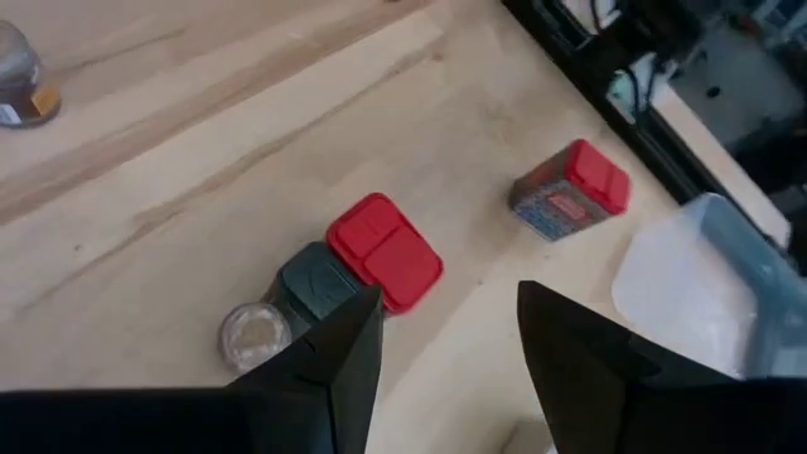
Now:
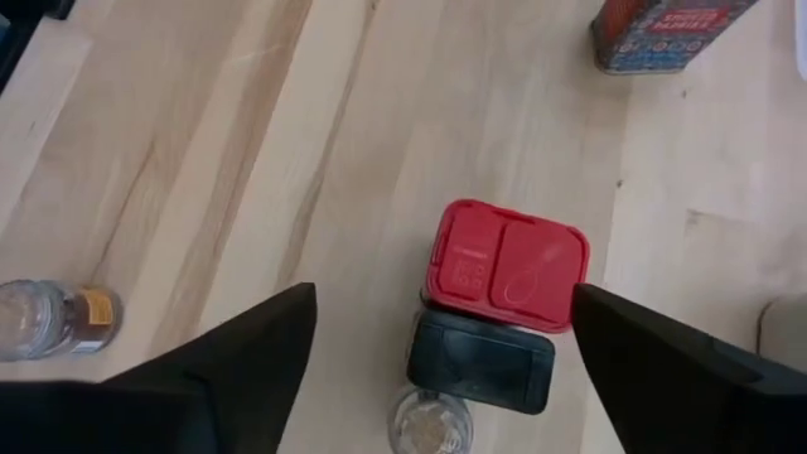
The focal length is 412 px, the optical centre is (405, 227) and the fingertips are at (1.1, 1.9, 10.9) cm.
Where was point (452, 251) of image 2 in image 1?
[357, 219]
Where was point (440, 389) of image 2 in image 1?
[295, 293]
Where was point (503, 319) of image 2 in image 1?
[365, 282]
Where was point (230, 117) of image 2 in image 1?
[253, 58]
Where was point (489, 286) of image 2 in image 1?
[367, 256]
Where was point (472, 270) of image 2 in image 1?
[362, 239]
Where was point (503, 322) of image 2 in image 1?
[364, 282]
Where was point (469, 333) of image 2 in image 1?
[337, 272]
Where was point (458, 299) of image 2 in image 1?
[344, 250]
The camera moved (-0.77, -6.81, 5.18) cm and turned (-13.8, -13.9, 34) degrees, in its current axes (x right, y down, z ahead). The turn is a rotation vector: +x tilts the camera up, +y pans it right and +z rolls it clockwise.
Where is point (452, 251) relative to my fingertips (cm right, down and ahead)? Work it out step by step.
Match in image 1: (357, 219)
Lens distortion: small
Without the rotation = (357, 219) rotated by (13.8, 13.9, -34) degrees = (426, 123)
Disparity in y = 123 − 251 = -128 px
Pixels from centre = 123 − 227 = -104 px
Depth = (focal length × move down − pixels from centre × move ahead) / disparity = (412 × (-6.81) − (-104) × 5.18) / (-128) = (-2805.72 − (-538.72)) / (-128) = -2267 / (-128) = 17.7 cm
Right of the camera = (x − centre x) × depth / focal length = (452 − 405) × 17.7 / 412 = 2.0 cm
Down from the camera = (y − centre y) × depth / focal length = (251 − 227) × 17.7 / 412 = 1.0 cm
From the fingertips = (right, down, depth) − fingertips = (2.0, 1.0, 17.7) − (1.1, 1.9, 10.9) = (0.9, -0.9, 6.8) cm
Between the fingers? no
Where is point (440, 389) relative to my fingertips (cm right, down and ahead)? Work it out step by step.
Match in image 1: (295, 293)
Lens distortion: small
Without the rotation = (295, 293) rotated by (13.8, 13.9, -34) degrees = (418, 217)
Disparity in y = 217 − 389 = -172 px
Pixels from centre = 217 − 227 = -10 px
Depth = (focal length × move down − pixels from centre × move ahead) / disparity = (412 × (-6.81) − (-10) × 5.18) / (-172) = (-2805.72 − (-51.8)) / (-172) = -2753.92 / (-172) = 16.0 cm
Right of the camera = (x − centre x) × depth / focal length = (440 − 405) × 16.0 / 412 = 1.4 cm
Down from the camera = (y − centre y) × depth / focal length = (389 − 227) × 16.0 / 412 = 6.3 cm
From the fingertips = (right, down, depth) − fingertips = (1.4, 6.3, 16.0) − (1.1, 1.9, 10.9) = (0.3, 4.4, 5.1) cm
Between the fingers? no
